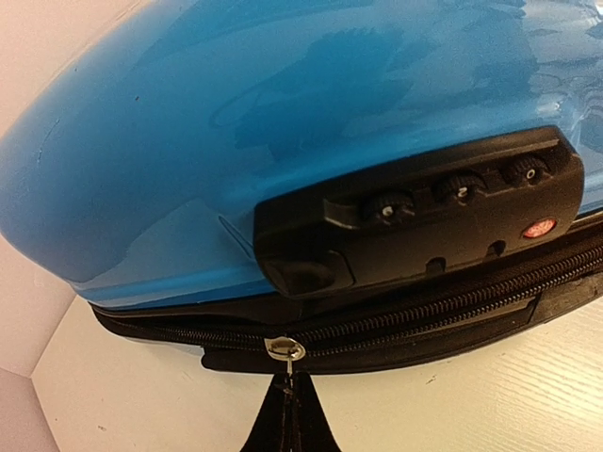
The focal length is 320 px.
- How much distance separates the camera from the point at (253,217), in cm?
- The depth is 8.3 centimeters.
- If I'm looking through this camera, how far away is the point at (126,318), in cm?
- Roughly 14.1 centimeters from the viewpoint.
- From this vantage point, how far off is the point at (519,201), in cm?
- Somewhere near 6.1 centimeters.
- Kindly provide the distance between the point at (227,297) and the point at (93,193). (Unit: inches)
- My estimate is 2.4 inches.
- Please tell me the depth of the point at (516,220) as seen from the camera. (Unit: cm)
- About 6.5 centimeters from the camera.
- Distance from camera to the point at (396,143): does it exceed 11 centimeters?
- nope
